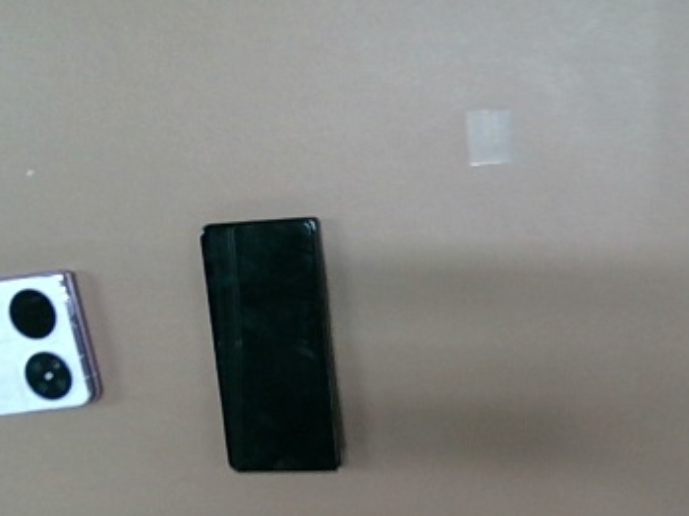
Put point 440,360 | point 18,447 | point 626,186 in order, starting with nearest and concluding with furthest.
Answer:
point 626,186
point 440,360
point 18,447

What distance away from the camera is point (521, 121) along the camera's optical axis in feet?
1.416

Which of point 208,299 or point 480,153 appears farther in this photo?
point 208,299

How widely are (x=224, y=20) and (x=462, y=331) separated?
22.5 cm

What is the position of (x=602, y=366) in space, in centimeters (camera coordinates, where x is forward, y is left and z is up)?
(43.8, -15.3, -6.4)

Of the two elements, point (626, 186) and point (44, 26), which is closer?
point (626, 186)

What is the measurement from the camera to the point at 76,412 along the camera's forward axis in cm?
51.7

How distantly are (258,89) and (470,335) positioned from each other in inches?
7.44

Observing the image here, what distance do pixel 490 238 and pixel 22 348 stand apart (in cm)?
30.0

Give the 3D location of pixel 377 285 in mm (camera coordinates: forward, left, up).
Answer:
(462, -20, -17)

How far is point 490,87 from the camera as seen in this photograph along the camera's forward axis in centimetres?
43.3

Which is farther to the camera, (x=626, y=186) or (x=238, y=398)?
(x=238, y=398)

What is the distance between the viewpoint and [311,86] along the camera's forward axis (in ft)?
1.493

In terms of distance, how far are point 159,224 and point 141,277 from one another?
0.036m

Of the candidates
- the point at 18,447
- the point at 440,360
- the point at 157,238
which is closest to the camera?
the point at 440,360

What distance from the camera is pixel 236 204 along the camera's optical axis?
475mm

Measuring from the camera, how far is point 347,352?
0.472 meters

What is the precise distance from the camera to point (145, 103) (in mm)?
478

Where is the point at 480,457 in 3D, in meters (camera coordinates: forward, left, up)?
(0.462, -0.084, -0.124)

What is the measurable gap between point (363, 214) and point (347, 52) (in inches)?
3.60

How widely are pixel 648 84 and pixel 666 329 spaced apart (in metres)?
0.139

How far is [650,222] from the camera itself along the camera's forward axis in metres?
0.423

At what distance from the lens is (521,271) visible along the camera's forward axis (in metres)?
0.442
